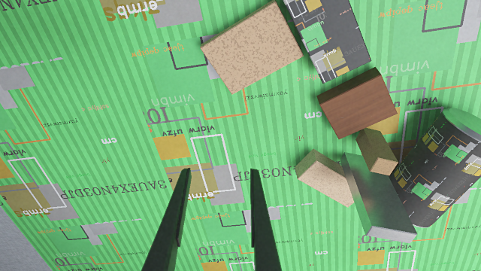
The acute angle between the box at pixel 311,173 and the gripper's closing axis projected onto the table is 34°.
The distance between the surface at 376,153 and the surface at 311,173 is 7.8 centimetres.
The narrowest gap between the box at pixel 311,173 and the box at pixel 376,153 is 3.7 centimetres.
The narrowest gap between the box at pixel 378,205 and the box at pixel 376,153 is 1.9 centimetres.
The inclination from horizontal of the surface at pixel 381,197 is 90°.
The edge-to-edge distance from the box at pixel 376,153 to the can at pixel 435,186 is 2.9 centimetres.
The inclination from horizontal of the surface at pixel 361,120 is 0°.
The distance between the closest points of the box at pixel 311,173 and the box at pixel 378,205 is 0.4 centimetres.
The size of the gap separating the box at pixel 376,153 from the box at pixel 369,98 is 1.1 centimetres.
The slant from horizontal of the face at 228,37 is 0°.
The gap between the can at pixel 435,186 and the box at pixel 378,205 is 0.8 centimetres.
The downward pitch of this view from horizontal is 56°.
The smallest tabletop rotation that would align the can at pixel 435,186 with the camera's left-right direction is 71°.
